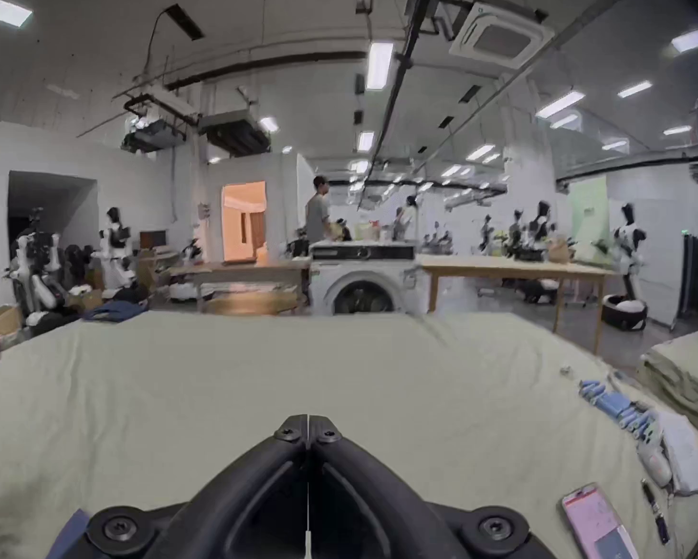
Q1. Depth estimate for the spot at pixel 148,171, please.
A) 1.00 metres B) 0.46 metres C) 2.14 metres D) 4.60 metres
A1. D) 4.60 metres

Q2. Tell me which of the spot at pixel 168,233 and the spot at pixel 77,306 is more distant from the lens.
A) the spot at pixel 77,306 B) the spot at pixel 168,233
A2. B) the spot at pixel 168,233

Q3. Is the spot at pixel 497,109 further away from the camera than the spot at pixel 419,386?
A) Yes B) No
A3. A) Yes

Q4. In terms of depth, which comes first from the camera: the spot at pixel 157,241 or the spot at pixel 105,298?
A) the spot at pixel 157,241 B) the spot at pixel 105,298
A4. B) the spot at pixel 105,298

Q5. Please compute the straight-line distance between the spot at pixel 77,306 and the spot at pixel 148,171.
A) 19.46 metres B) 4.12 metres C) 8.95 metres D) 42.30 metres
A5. B) 4.12 metres

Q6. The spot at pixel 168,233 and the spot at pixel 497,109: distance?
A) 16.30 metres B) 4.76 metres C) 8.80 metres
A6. C) 8.80 metres

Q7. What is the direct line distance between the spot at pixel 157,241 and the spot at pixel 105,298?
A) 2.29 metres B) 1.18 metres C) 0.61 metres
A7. A) 2.29 metres

